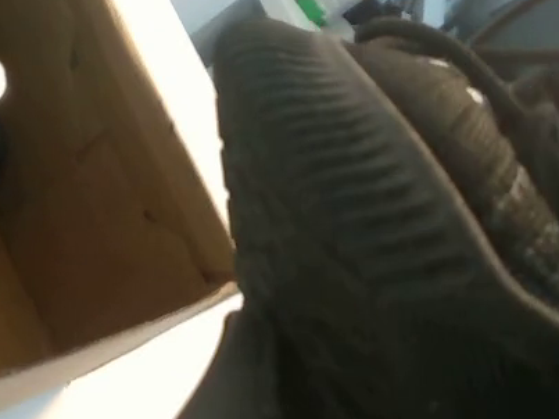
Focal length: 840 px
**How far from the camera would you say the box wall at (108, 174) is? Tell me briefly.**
43 cm.

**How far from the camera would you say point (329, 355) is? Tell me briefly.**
9 cm.

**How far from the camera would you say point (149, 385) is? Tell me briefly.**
51 cm.

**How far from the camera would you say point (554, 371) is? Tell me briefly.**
9 cm.

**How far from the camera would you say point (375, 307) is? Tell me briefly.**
9 cm.

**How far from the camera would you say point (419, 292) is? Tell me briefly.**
9 cm.

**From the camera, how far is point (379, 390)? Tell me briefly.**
About 9 cm from the camera.

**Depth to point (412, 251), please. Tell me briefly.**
9 cm.

